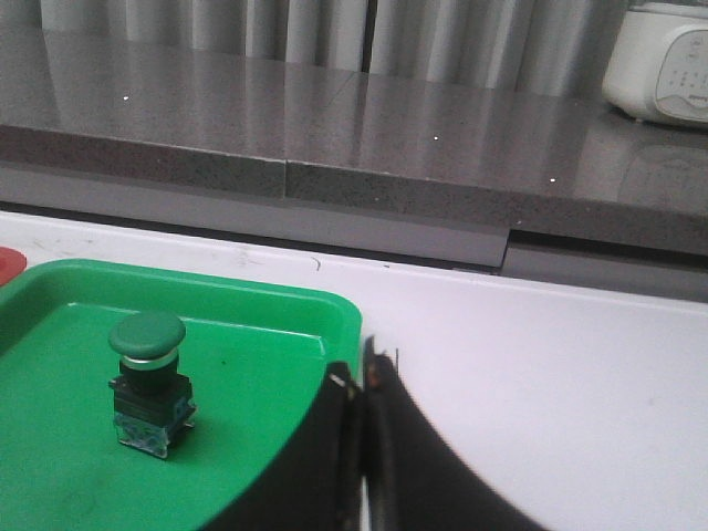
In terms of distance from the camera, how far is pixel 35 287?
0.41 meters

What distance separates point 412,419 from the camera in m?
0.09

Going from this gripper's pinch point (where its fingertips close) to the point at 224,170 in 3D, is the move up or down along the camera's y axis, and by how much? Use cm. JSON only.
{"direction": "up", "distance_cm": 11.1}

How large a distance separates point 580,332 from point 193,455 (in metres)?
0.34

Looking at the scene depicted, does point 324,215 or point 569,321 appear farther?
point 324,215

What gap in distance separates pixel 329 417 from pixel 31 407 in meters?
0.32

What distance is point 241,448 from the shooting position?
12.68 inches

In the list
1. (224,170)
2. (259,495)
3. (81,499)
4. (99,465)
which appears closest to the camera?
(259,495)

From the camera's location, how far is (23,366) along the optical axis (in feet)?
1.20

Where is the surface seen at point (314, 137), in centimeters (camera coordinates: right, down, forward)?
(-4.0, -12.6, 59.9)

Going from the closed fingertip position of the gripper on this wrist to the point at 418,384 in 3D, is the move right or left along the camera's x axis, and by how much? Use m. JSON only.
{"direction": "right", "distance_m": 0.046}

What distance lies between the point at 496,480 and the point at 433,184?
0.28 m

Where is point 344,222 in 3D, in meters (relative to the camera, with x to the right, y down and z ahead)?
(-0.006, -0.030, 0.554)

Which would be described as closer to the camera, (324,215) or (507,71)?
(324,215)

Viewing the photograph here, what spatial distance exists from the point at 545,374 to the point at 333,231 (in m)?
0.25

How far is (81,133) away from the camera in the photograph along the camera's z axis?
0.53m

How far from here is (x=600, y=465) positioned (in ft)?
1.12

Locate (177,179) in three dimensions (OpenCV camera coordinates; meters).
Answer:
(-0.170, -0.072, 0.538)

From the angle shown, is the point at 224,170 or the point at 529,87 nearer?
the point at 224,170

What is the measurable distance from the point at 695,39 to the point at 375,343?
71.1cm

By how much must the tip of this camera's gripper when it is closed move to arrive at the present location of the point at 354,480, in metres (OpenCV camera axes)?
(-0.002, 0.002, -0.035)

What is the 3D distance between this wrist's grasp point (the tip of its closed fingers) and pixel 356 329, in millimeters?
285

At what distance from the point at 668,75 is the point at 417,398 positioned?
715 millimetres

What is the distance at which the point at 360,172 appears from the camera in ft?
1.69

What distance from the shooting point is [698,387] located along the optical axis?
16.61 inches

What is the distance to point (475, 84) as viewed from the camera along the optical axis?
42.86 inches

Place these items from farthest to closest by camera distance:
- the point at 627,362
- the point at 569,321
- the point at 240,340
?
the point at 569,321 → the point at 627,362 → the point at 240,340
